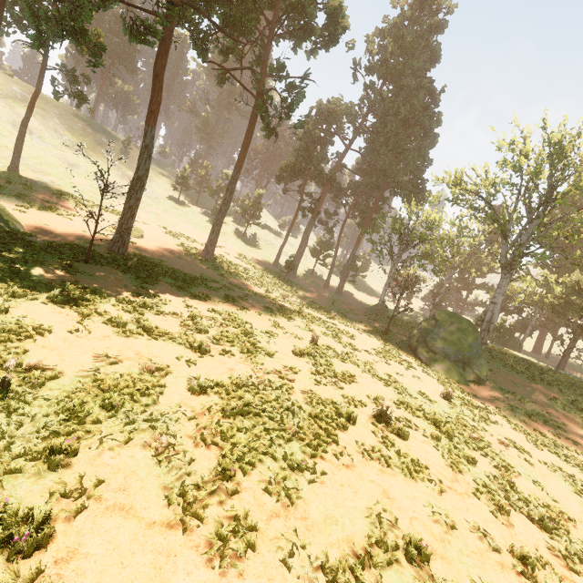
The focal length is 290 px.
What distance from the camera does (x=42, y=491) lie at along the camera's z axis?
4.61m

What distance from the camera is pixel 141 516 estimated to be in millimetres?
4816

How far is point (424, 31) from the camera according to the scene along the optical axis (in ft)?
121

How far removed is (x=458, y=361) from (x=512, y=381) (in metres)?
5.25

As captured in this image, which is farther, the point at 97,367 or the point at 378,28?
the point at 378,28

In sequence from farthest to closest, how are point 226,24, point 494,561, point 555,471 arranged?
point 226,24
point 555,471
point 494,561

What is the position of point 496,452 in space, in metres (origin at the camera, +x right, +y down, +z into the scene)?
(8.78, 6.87, 12.46)

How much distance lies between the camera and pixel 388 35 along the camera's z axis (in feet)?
125

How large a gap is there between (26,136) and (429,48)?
54924 mm

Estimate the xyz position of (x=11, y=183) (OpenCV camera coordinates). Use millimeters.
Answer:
(-24129, -9298, 25109)

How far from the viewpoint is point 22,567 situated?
372 cm

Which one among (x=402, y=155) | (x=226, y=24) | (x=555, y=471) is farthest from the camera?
(x=402, y=155)

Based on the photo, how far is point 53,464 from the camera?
4.95m

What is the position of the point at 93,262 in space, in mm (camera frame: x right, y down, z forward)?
(-10870, -1574, 15992)

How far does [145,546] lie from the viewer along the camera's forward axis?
443 centimetres

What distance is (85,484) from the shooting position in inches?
195

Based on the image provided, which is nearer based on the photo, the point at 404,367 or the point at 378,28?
the point at 404,367

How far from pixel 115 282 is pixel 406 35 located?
45463mm

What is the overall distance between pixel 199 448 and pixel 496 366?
2877cm

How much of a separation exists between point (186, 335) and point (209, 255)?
1895 centimetres

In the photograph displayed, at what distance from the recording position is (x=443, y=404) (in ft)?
51.0

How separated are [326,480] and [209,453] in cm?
295

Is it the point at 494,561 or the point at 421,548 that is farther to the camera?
the point at 494,561
